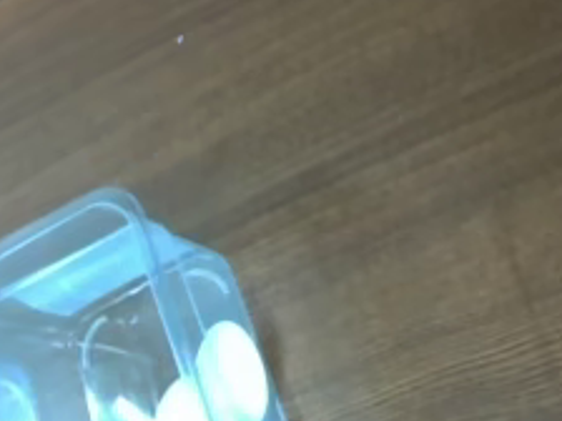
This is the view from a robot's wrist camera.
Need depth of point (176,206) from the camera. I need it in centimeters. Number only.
48.4

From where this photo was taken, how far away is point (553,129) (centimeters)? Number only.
39.9

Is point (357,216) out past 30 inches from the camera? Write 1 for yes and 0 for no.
0

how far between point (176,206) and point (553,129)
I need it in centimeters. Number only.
21.8

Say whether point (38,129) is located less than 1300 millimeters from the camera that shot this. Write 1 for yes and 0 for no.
1

